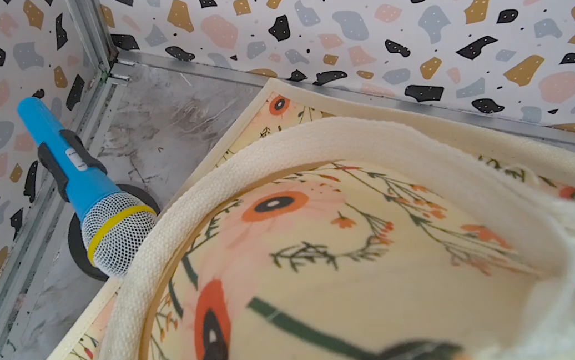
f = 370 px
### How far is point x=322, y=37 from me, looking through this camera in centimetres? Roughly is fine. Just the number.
54

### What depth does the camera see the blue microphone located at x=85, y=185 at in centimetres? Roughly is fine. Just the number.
25

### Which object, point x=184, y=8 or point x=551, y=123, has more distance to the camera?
point x=551, y=123

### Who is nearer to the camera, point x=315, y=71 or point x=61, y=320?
point x=61, y=320

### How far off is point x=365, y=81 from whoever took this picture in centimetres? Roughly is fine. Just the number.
60

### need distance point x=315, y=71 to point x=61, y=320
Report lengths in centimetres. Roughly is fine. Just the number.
47

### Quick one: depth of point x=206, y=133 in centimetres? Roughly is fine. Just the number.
53

